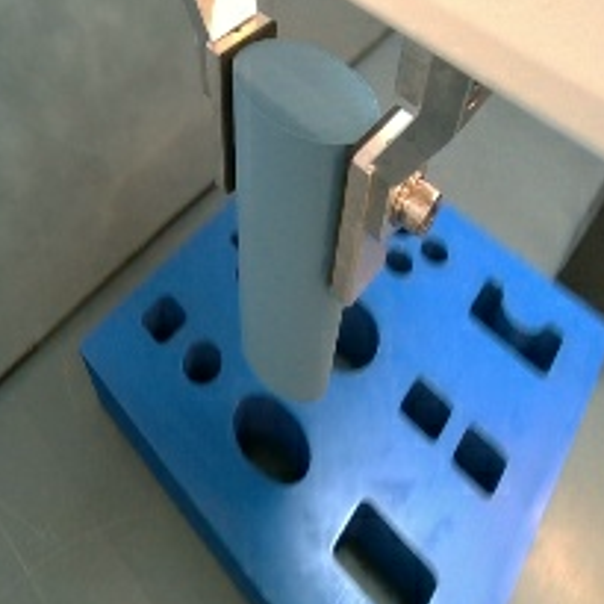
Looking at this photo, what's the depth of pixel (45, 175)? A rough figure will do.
~30 cm
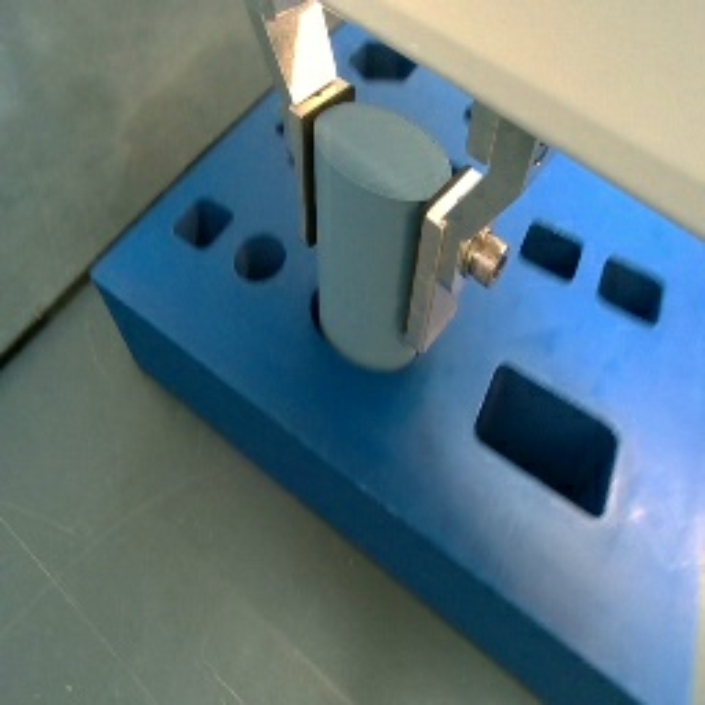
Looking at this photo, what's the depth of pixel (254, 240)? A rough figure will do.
~19 cm
